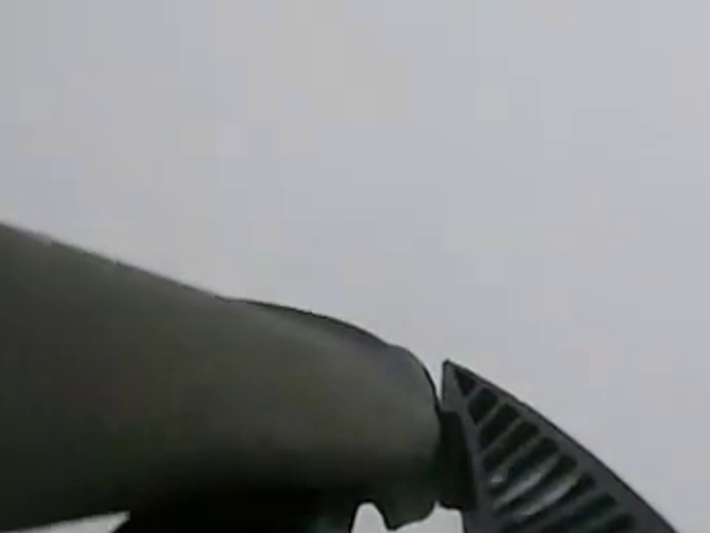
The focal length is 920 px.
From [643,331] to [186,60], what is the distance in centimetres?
34.0

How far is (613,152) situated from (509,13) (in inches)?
4.72

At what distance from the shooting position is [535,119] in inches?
23.74

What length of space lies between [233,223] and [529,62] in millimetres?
229

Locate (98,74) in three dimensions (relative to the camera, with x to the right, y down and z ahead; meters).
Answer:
(-0.142, -0.108, 0.529)

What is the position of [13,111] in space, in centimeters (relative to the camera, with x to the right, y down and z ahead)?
(-18.2, -8.4, 51.5)

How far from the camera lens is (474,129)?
0.589 meters

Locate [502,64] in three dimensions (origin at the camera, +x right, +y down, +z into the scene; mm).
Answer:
(98, -135, 602)

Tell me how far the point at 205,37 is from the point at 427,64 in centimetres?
14.0

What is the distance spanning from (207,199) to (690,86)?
357mm

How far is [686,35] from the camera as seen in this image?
648 mm

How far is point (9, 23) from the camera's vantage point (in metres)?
0.519

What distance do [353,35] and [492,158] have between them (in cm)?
11.9

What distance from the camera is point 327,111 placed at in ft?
1.847

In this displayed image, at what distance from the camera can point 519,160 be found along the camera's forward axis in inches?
23.46

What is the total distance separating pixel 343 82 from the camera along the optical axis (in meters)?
0.569

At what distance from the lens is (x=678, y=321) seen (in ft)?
2.013

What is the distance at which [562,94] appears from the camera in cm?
61.2
